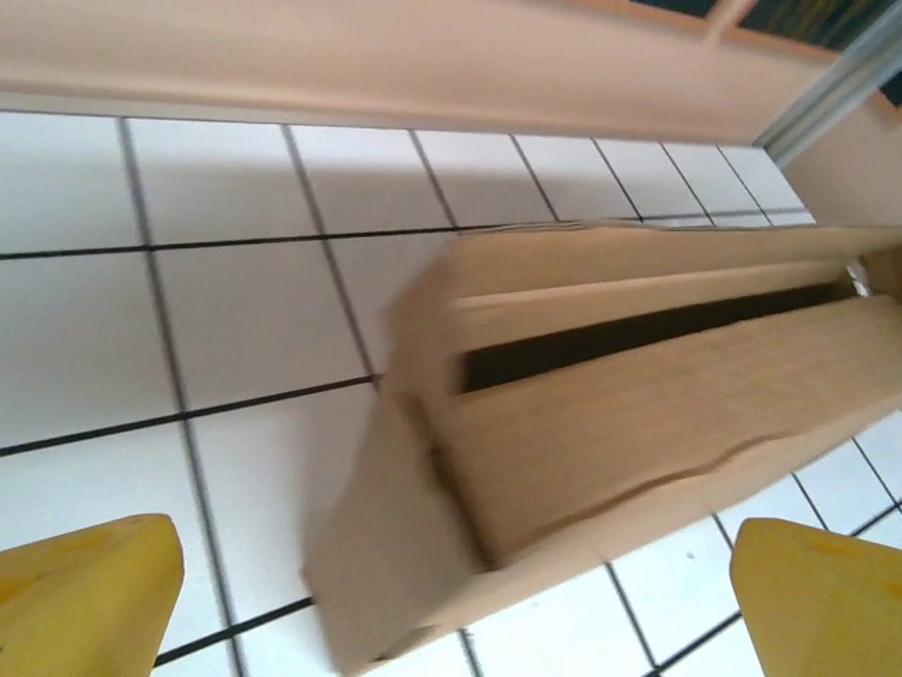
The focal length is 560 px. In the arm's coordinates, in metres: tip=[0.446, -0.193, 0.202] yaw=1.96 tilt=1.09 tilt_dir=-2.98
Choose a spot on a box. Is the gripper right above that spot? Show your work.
Box: at (596, 384)
Going straight down, the gripper lands at: (279, 641)
Gap right in the image ~ 0.057 m
Gap up in the image ~ 0.058 m
Image right, in the arm's axes = (cos(yaw), sin(yaw)) = (cos(1.96), sin(1.96)) = (-0.379, 0.925)
Image up, in the arm's axes = (-sin(yaw), cos(yaw)) = (-0.925, -0.379)
Move = gap right * image right + gap up * image up = 0.057 * (-0.379, 0.925) + 0.058 * (-0.925, -0.379) = (-0.075, 0.031) m
Goal = tip + move = (0.446, -0.193) + (-0.075, 0.031) = (0.371, -0.162) m
Distance to move = sqrt((-0.075)**2 + 0.031**2) = 0.081 m
Lined up (within 0.02 m)? 0.081 >= 0.02, so no
